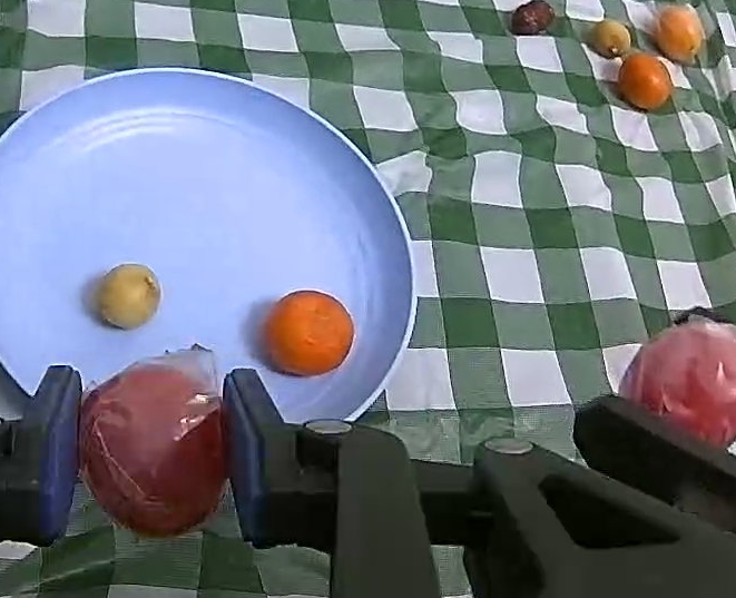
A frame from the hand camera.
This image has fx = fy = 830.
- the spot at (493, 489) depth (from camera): 4 inches
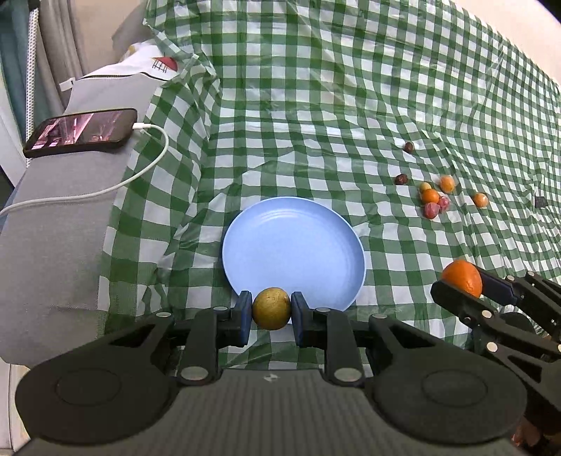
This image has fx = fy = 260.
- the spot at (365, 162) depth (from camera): 20 inches
